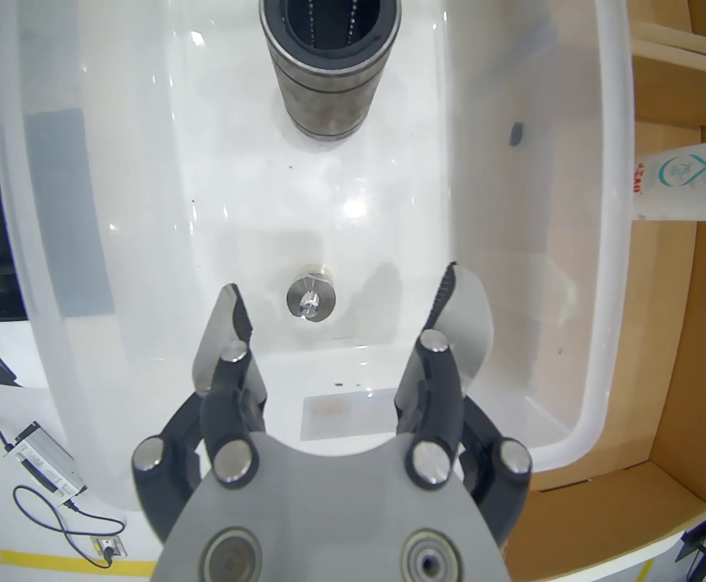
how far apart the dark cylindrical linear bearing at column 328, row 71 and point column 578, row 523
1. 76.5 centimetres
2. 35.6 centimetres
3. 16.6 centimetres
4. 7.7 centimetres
2
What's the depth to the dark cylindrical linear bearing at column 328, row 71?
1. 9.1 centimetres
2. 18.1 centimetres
1
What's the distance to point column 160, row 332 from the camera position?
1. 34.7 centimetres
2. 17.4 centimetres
2
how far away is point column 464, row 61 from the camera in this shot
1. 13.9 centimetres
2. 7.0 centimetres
1
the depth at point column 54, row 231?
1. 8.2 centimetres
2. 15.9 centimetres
2
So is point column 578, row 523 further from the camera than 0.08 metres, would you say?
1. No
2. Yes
2
